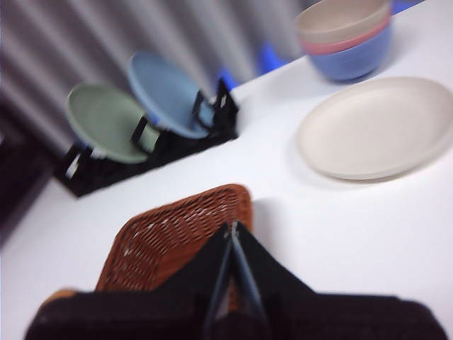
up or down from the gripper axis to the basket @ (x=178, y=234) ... down
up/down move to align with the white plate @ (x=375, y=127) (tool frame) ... down by 1.4 inches
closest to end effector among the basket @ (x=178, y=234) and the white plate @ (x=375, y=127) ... the basket
